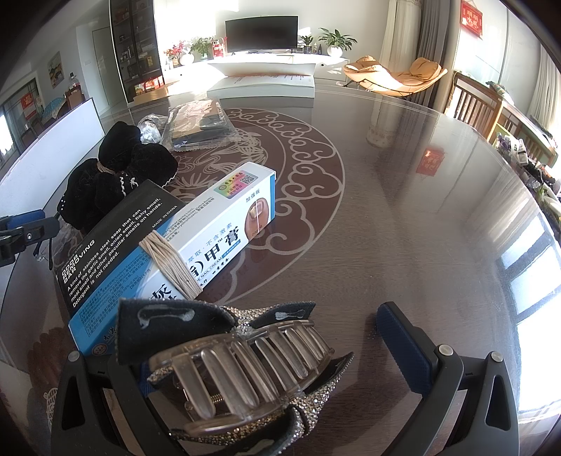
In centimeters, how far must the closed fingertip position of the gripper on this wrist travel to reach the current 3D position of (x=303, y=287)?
2.6

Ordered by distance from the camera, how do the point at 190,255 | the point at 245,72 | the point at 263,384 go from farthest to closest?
the point at 245,72 > the point at 190,255 > the point at 263,384

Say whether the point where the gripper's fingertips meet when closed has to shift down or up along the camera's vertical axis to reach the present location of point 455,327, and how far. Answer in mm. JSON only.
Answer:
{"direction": "down", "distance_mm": 34}

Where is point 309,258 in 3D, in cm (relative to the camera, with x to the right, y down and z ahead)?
(2.0, 1.3, 16.5)

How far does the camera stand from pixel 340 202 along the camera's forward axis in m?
0.201

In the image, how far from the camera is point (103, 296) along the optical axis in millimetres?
87

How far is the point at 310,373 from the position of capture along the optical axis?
77 millimetres

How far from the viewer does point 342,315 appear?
138 mm

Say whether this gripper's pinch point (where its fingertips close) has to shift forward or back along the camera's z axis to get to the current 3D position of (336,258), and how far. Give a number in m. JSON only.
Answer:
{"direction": "forward", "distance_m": 0.036}

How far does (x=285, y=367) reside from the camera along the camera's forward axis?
0.240ft

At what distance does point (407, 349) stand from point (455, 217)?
0.203 meters

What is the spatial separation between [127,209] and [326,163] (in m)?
0.209

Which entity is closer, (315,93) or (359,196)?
(359,196)

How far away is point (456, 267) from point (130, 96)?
4.407 meters

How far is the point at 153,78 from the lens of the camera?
7.163ft

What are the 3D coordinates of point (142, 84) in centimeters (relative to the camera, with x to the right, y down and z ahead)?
(-225.2, -250.7, 219.9)

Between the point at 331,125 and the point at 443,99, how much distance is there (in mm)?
2294

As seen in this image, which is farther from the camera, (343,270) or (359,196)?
(359,196)

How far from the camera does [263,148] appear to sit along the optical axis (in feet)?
0.849

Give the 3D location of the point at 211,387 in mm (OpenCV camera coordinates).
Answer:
(-24, 48, 56)

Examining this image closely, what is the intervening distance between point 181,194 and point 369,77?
2.182 metres

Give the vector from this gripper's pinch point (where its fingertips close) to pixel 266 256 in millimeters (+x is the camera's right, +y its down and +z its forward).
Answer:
(-14, -25, 37)

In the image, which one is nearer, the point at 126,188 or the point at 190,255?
the point at 190,255

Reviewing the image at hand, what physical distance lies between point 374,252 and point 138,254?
0.562 ft

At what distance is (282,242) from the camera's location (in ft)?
0.570

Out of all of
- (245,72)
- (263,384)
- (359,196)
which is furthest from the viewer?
(245,72)

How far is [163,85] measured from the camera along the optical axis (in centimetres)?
234.2
